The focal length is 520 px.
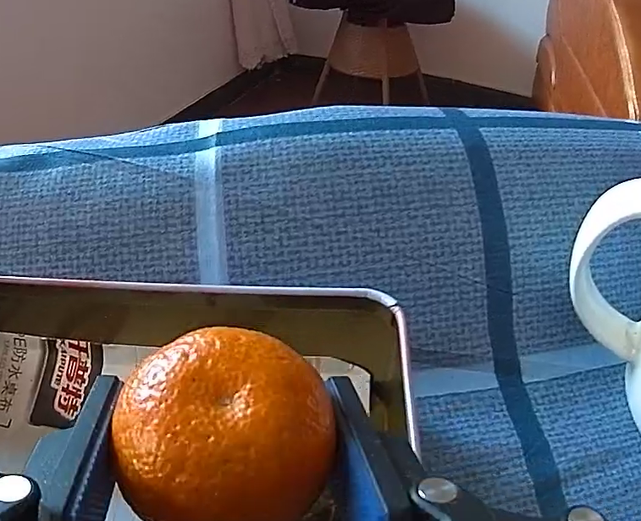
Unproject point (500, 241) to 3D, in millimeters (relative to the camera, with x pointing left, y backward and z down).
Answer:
(-68, -188, -7)

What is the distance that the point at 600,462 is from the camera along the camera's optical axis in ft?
0.51

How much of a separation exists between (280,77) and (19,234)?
2.23m

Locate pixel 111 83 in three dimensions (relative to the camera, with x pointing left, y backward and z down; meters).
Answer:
(0.666, -1.534, -0.586)

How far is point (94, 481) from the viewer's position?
78 millimetres

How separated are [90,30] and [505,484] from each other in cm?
164.4

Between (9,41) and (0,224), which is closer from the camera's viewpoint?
(0,224)

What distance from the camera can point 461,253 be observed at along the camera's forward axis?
7.35 inches

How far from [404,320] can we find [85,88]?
1.60m

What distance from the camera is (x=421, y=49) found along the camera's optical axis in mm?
2181

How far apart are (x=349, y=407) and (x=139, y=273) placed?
0.11 m

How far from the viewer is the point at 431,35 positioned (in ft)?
6.97

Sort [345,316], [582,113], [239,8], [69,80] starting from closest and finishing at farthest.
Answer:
[345,316], [582,113], [69,80], [239,8]

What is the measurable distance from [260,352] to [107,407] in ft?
0.11

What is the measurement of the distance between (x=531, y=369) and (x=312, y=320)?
0.09 meters

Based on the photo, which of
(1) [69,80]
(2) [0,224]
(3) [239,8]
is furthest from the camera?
(3) [239,8]

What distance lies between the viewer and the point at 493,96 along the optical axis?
2.14 meters

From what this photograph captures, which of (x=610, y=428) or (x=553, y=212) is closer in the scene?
(x=610, y=428)

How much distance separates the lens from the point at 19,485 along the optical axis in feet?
0.21

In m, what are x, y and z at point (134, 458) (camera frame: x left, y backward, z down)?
(0.032, -0.084, 0.036)

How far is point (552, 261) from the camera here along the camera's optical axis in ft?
0.62

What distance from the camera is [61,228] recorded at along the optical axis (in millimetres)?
179
